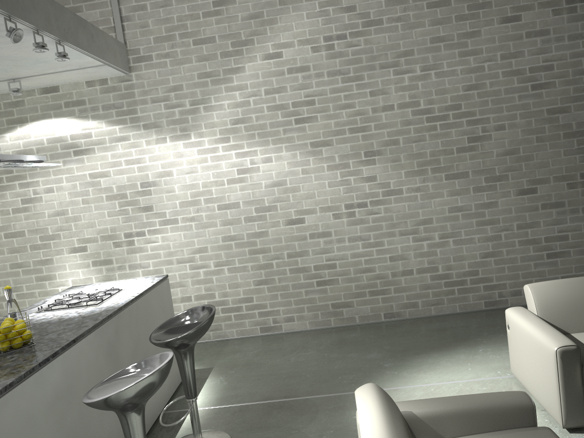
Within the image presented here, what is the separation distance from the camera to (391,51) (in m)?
5.19

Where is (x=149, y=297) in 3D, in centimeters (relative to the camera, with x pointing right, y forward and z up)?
(-113, 402, -62)

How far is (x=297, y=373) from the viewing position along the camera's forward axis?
14.4 ft

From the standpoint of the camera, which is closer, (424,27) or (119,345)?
(119,345)

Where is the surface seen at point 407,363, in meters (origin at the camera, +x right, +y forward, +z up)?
(0.98, 4.29, -1.23)

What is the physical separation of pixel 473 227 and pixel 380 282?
1.13m

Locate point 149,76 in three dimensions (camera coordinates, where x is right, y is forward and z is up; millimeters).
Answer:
(-1510, 5366, 1516)

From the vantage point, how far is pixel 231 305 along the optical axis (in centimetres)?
556

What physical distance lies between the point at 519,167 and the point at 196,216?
3.44 meters

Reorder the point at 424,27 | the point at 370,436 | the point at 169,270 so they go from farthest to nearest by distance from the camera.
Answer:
the point at 169,270
the point at 424,27
the point at 370,436

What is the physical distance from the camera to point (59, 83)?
5385 millimetres

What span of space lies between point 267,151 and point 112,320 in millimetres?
2639

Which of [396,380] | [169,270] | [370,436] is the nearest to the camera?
[370,436]

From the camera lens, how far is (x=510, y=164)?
523 cm

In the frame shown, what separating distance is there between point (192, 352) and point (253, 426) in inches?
30.5

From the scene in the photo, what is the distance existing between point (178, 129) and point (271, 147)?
1.02m

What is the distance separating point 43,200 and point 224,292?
2241 mm

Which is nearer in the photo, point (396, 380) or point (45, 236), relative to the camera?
point (396, 380)

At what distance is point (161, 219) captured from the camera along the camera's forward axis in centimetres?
551

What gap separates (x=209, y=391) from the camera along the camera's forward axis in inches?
168

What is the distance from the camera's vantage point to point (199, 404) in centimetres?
405

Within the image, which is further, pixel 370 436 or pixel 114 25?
pixel 114 25

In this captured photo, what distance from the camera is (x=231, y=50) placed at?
5288mm
